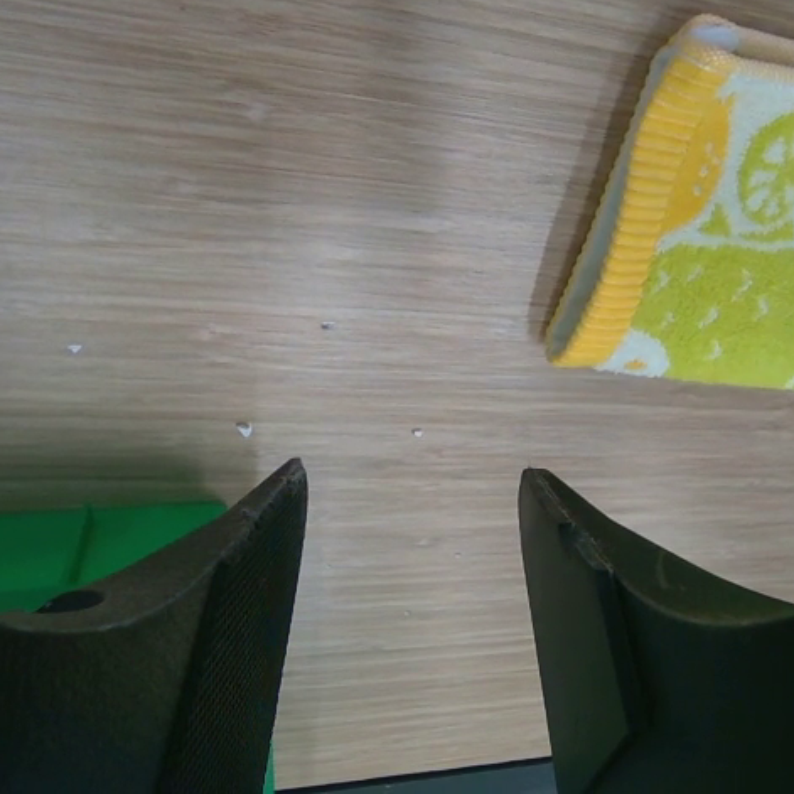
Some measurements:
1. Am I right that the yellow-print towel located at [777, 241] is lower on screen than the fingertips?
No.
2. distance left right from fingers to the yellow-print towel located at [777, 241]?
Best guess: 12.6 centimeters to the right.
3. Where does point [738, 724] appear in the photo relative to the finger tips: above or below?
Point [738, 724] appears below the finger tips in the photo.
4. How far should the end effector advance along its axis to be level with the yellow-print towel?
Still 10.7 centimeters.
